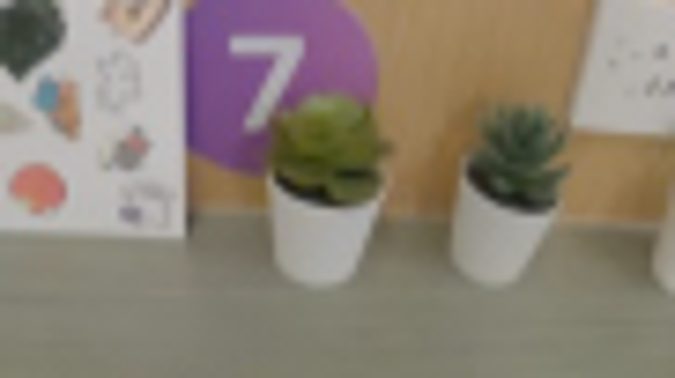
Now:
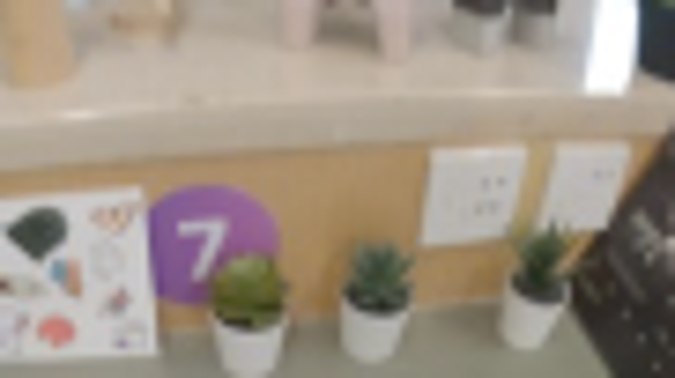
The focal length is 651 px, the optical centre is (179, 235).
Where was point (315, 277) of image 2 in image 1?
[423, 151]
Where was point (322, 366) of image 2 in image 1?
[422, 283]
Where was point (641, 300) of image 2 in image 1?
out of view
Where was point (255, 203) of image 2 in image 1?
[349, 19]
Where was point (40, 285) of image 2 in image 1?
[20, 115]
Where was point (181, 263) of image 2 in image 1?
[230, 101]
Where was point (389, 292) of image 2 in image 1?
[531, 179]
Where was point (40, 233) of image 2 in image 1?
[25, 34]
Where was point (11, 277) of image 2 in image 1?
out of view
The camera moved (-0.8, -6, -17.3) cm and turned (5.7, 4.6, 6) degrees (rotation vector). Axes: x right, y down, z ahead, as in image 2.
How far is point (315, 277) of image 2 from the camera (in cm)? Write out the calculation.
Same point in image 1: (423, 151)
Lens distortion: too large to triangulate
Estimated depth ≈ 54.0 cm
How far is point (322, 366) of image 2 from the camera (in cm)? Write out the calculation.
Same point in image 1: (422, 283)
Lens distortion: too large to triangulate
Estimated depth ≈ 52.3 cm
